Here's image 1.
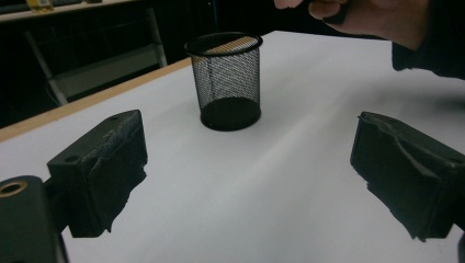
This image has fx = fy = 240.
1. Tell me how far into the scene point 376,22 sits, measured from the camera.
26.2 centimeters
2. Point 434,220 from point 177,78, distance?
45.1 centimeters
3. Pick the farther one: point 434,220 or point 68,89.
point 68,89
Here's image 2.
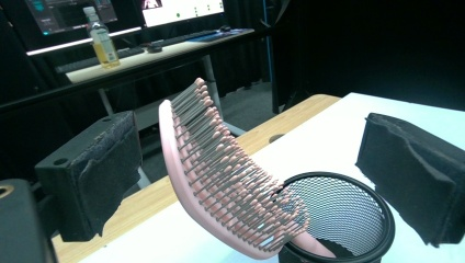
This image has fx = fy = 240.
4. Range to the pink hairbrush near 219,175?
11.3 centimeters
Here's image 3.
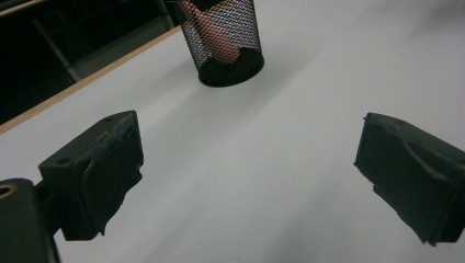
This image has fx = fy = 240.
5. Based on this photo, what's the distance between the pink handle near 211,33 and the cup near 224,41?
1.4 centimeters
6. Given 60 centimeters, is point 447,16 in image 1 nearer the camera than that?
yes
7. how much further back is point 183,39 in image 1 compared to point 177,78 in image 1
186.0 centimeters
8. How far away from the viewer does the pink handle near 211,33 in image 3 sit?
23.1 centimeters
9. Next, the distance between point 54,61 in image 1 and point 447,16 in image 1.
176.9 centimeters
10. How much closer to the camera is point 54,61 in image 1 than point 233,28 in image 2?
78.2 centimeters
